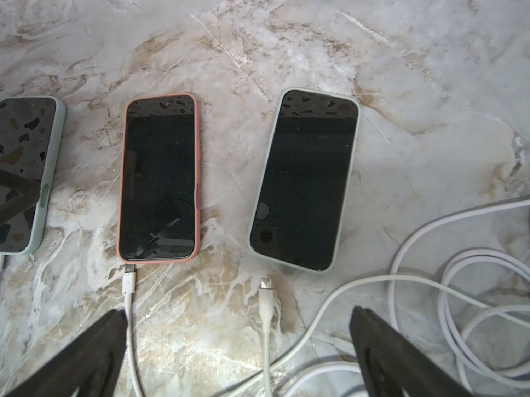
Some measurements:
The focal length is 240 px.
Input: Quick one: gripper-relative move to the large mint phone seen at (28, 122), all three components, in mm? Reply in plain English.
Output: Looks like 218 mm left, 34 mm up and 178 mm forward.
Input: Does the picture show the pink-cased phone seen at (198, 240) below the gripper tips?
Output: No.
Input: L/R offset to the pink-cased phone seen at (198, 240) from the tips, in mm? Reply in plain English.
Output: Best guess: 39 mm left.
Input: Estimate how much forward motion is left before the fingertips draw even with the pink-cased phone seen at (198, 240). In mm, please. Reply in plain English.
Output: About 102 mm.
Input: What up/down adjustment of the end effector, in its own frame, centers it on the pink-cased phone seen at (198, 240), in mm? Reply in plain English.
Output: The TCP, moving up or down in gripper coordinates to center on the pink-cased phone seen at (198, 240), needs to go 44 mm down.
